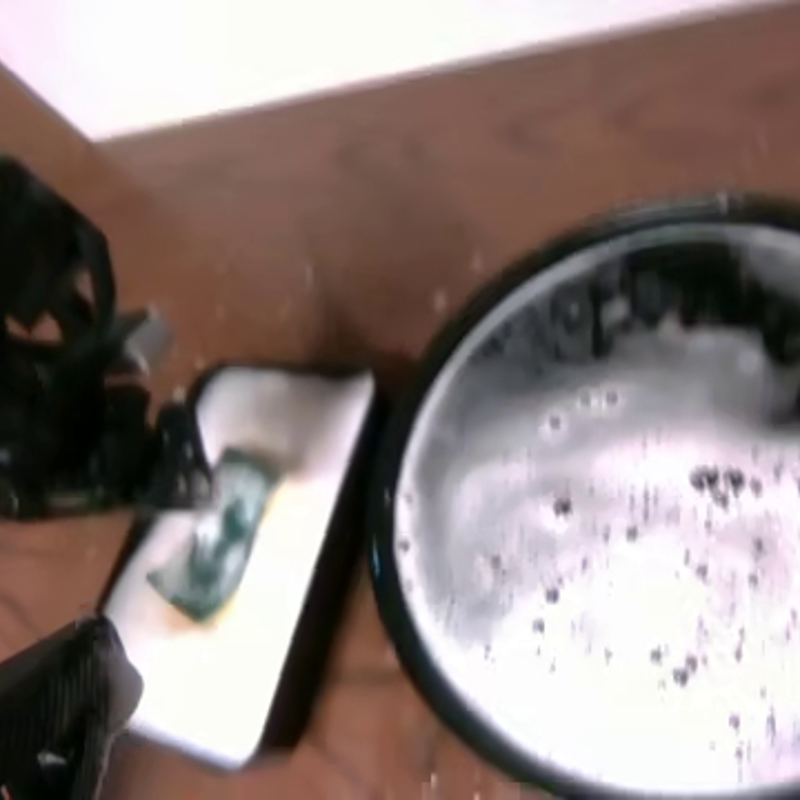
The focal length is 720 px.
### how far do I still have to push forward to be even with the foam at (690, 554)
23.7 centimetres

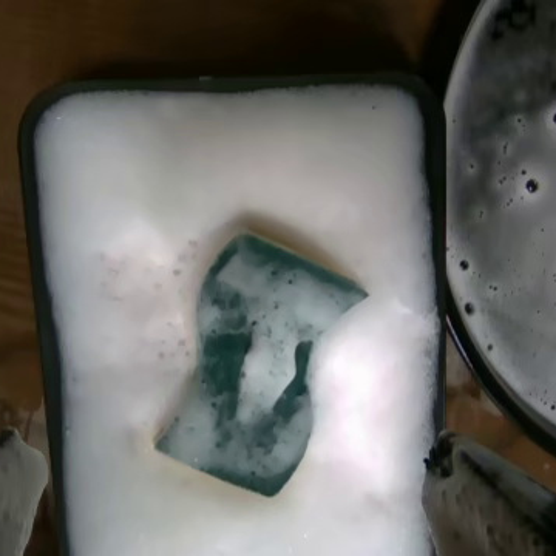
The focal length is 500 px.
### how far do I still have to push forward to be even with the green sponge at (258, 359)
12.8 centimetres

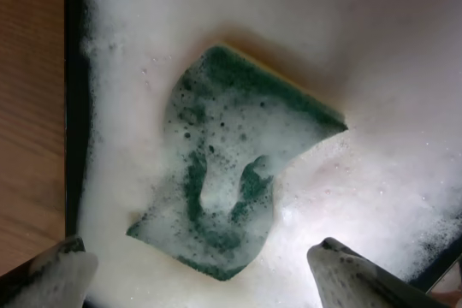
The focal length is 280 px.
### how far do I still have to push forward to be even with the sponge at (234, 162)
5.1 centimetres

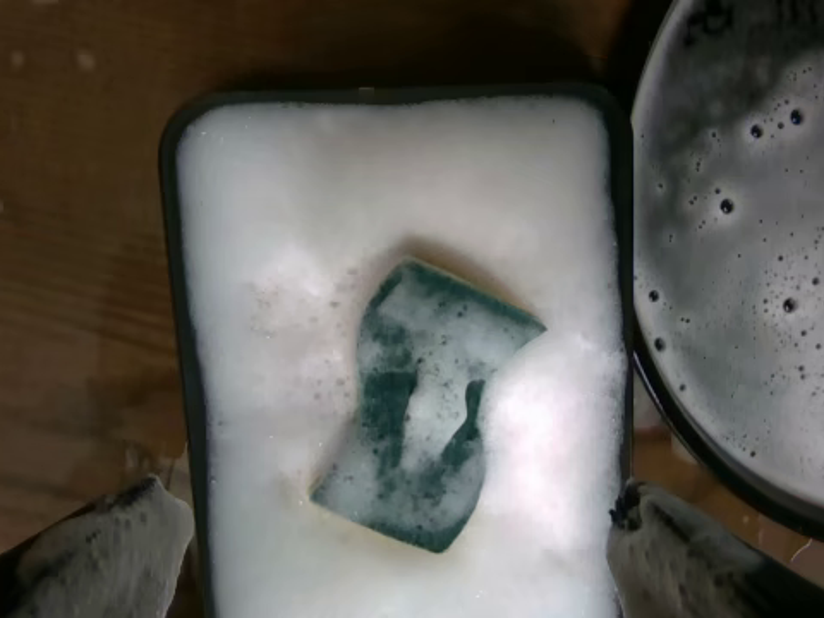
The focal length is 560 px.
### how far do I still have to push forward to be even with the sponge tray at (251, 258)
14.7 centimetres

